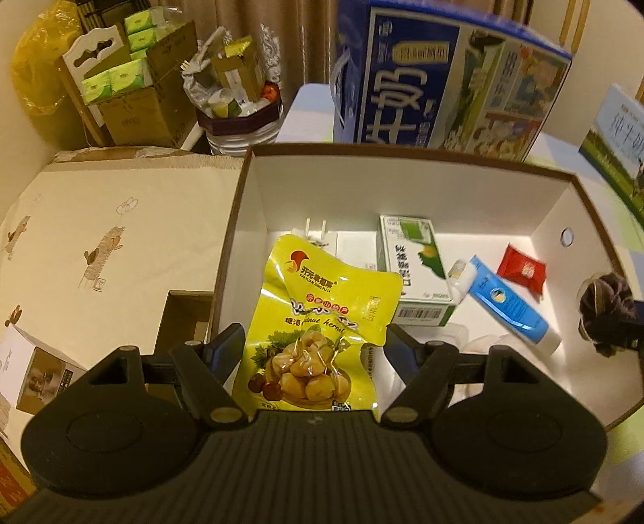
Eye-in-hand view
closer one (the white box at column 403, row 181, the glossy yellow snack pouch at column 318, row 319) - the glossy yellow snack pouch
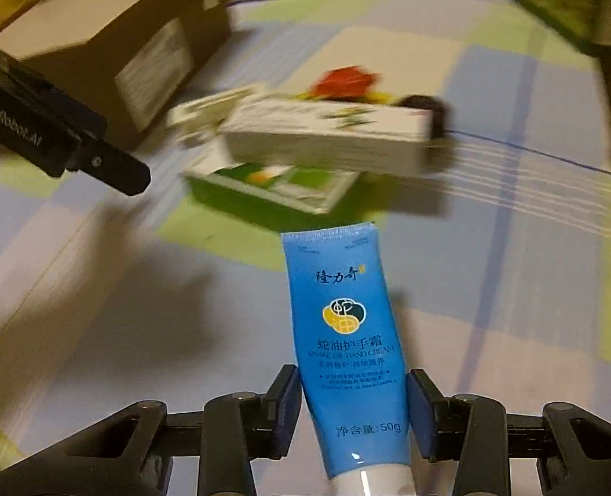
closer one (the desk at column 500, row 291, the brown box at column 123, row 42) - the desk
